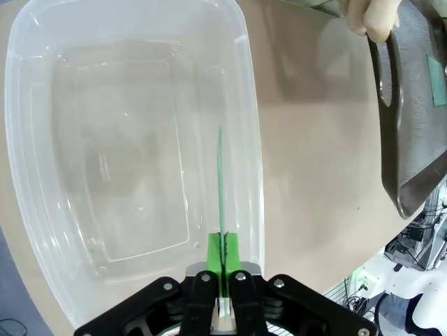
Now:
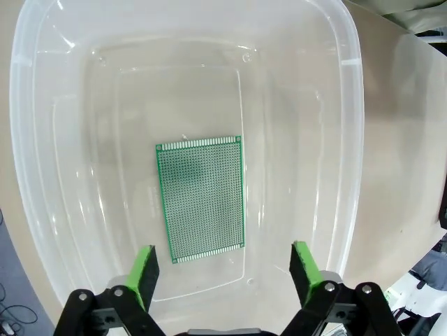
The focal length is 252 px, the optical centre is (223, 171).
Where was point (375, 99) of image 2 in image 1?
[305, 81]
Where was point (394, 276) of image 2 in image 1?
[358, 257]
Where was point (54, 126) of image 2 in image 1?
[31, 110]
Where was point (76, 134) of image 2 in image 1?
[47, 115]
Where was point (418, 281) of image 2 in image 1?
[395, 264]
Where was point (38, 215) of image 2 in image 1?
[15, 149]
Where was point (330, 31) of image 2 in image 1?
[224, 20]
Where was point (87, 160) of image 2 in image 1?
[54, 135]
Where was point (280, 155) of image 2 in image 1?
[209, 129]
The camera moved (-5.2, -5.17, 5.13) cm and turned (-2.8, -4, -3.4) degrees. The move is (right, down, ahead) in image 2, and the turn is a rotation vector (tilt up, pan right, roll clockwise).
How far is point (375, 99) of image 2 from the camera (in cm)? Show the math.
In image 1: (305, 81)
Lens distortion: too large to triangulate
Depth ≈ 30.6 cm
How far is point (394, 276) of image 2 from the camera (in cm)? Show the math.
In image 1: (358, 257)
Lens distortion: too large to triangulate
Depth ≈ 49.8 cm
